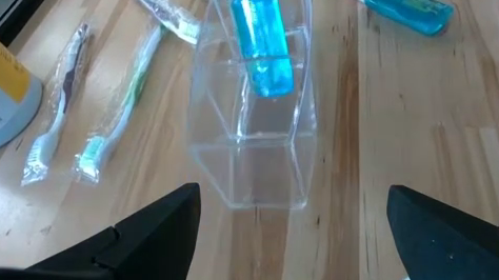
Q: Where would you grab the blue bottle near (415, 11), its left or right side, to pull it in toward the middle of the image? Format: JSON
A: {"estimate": "left"}
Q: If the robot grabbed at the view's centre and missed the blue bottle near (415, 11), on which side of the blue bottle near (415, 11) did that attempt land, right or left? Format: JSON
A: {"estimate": "left"}
